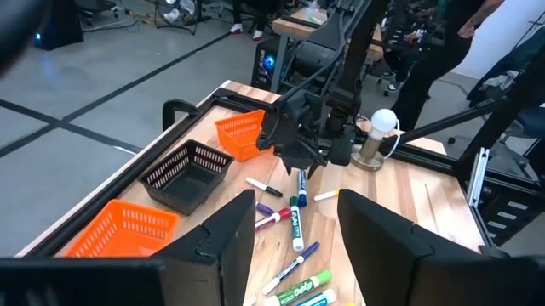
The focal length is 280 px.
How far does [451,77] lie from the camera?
3931mm

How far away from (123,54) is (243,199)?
3.660 m

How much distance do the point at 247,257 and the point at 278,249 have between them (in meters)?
0.411

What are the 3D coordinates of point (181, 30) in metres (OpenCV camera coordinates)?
(-1.407, -1.912, 4.173)

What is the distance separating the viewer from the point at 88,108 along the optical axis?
7.213 feet

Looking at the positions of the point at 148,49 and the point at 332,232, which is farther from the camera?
the point at 148,49

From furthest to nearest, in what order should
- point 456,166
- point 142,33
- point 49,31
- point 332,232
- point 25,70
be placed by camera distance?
1. point 142,33
2. point 49,31
3. point 25,70
4. point 456,166
5. point 332,232

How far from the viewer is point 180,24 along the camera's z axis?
13.627 ft

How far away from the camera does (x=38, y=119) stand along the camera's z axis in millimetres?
1976

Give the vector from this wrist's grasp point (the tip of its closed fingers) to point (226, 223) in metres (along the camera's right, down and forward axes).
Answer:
(-0.023, -0.001, -0.034)

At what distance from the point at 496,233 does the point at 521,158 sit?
2.333 m

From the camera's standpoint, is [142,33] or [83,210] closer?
[83,210]

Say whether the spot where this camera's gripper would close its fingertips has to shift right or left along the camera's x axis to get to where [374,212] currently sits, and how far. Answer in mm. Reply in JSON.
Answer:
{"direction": "right", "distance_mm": 20}

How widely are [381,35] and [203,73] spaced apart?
1.895m

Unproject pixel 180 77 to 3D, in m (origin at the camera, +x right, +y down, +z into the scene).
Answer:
(-0.992, -0.821, 2.898)

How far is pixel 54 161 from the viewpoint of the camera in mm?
1687

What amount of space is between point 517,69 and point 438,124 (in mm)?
2121

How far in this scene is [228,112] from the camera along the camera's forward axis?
0.811 meters

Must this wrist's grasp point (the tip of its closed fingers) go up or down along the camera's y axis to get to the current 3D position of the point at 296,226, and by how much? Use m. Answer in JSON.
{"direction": "down", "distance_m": 0.111}

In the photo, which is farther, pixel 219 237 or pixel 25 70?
pixel 25 70

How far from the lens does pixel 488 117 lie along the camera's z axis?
66.9cm

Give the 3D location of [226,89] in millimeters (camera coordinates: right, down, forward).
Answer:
(-153, -214, 894)

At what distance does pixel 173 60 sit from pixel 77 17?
113.5 centimetres

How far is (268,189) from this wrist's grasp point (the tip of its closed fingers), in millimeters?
472

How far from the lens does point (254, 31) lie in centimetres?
434.9

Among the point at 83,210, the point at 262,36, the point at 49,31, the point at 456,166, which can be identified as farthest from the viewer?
the point at 262,36

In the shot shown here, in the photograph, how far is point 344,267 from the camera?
47.2 cm
